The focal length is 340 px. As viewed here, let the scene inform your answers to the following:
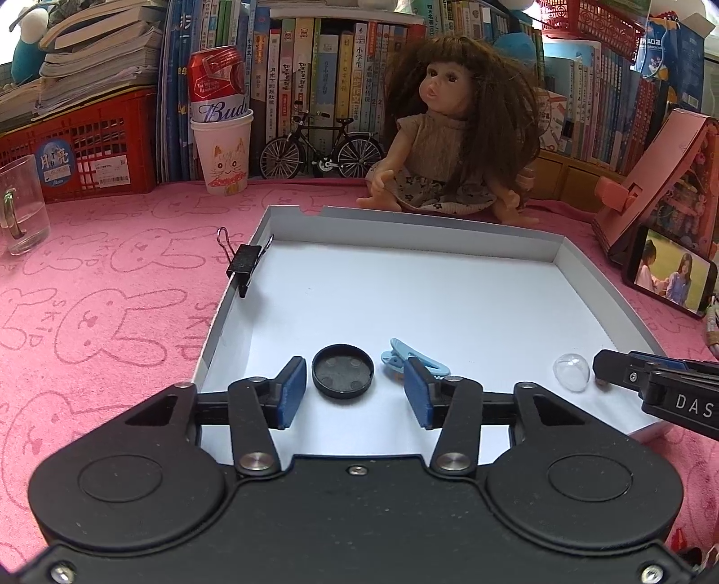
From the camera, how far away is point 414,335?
21.5 cm

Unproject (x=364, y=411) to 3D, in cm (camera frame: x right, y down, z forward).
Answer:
(0.3, 6.6, 16.5)

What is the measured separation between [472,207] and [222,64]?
33.4 cm

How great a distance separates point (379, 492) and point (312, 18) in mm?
491

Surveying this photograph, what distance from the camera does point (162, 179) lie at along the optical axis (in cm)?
41.0

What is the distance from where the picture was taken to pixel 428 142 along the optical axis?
36.5 centimetres

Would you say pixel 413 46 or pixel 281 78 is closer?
pixel 413 46

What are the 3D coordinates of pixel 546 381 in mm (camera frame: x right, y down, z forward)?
(125, 65, 190)

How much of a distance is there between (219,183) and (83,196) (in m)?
0.250

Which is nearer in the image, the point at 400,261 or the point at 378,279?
the point at 378,279

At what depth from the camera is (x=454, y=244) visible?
30.5 centimetres

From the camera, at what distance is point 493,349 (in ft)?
0.692

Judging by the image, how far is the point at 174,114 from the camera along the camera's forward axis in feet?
1.189

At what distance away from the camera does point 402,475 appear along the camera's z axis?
0.057 metres

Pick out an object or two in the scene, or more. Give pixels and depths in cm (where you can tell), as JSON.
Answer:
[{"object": "model bicycle", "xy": [321, 151], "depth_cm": 43.6}, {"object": "round black lid", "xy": [343, 371], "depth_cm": 18.0}, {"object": "shallow white tray", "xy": [584, 265], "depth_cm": 27.3}, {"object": "can", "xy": [217, 81], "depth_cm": 29.3}, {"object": "light blue clip", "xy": [400, 350]}, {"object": "glass mug", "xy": [20, 207]}]

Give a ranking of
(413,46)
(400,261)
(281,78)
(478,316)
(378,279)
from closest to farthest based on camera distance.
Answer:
(478,316), (378,279), (400,261), (413,46), (281,78)

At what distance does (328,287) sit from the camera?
0.809 ft

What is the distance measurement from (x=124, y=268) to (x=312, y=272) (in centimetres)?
17.0
